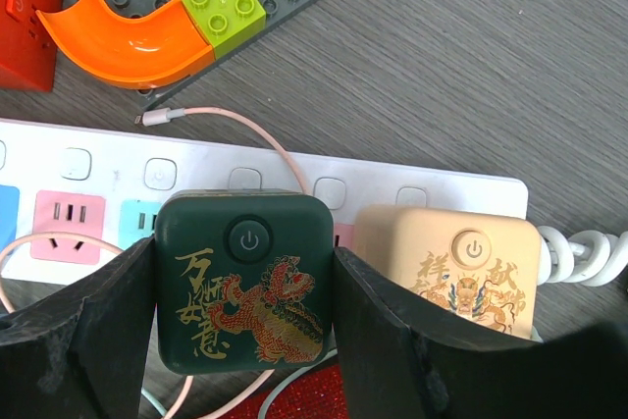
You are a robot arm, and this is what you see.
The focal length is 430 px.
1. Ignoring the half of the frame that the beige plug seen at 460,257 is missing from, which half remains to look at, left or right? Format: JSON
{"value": "right"}
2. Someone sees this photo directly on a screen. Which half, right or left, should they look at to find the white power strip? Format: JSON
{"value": "left"}
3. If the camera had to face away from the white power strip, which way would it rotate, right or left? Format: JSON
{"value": "right"}
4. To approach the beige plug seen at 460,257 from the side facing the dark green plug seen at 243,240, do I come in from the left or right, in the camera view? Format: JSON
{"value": "left"}
